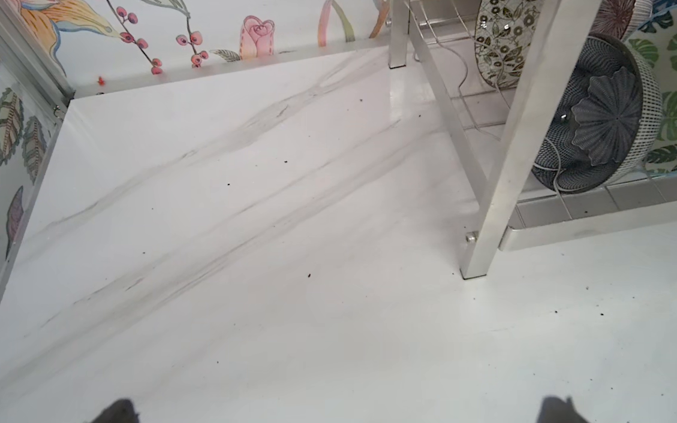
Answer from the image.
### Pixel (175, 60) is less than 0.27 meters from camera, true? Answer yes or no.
no

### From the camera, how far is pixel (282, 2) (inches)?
Looks like 19.8 inches.

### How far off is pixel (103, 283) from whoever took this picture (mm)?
369 millimeters.

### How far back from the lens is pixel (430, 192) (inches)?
The camera is 15.3 inches from pixel (430, 192).

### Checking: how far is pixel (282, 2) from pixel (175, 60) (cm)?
The distance is about 16.4 centimeters.

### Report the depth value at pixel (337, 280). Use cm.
That's 35.1 centimeters.

